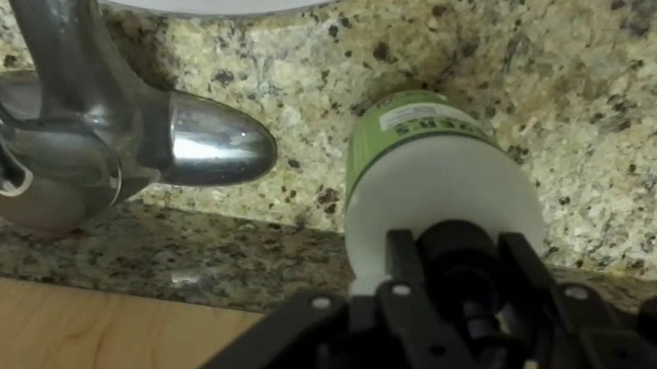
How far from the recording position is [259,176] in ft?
1.012

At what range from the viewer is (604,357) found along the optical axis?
92mm

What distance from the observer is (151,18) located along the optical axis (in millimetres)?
281

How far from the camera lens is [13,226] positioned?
29.2 cm

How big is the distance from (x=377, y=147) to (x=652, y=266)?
0.230m

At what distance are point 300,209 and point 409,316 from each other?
0.213m

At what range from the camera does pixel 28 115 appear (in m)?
0.286

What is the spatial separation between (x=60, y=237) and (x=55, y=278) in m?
0.035

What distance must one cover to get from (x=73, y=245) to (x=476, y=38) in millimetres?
227

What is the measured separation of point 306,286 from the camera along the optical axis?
277mm

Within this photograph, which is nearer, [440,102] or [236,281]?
[440,102]

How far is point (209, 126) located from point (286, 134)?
1.60 inches

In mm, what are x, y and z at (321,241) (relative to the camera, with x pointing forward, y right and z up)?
(319, -4, -33)

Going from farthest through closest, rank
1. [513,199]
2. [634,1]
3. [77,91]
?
1. [634,1]
2. [77,91]
3. [513,199]

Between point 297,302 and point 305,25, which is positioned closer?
point 297,302

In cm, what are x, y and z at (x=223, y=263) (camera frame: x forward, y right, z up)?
(28.7, -5.4, -4.1)

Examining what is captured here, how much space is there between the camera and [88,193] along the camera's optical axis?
23.2cm

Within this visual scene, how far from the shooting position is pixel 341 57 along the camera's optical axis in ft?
0.922

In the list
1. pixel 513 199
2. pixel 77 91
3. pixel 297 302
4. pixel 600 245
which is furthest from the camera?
pixel 600 245

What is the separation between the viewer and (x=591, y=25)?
10.46 inches

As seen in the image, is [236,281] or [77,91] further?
[236,281]

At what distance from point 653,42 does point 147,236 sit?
0.279m

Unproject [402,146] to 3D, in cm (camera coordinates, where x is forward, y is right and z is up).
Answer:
(18.5, 2.5, 1.3)
